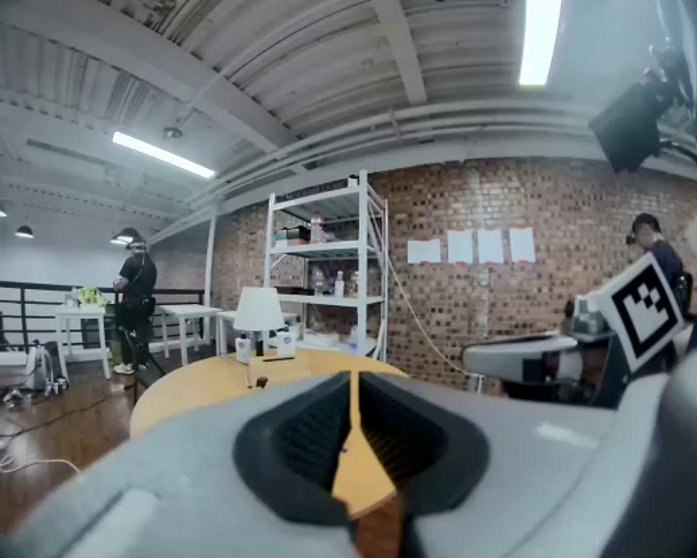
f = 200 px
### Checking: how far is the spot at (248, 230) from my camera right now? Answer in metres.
2.84 meters

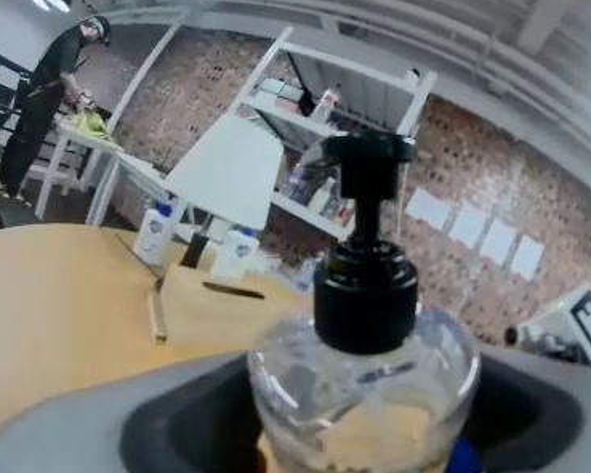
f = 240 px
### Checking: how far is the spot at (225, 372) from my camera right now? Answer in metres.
0.09 meters

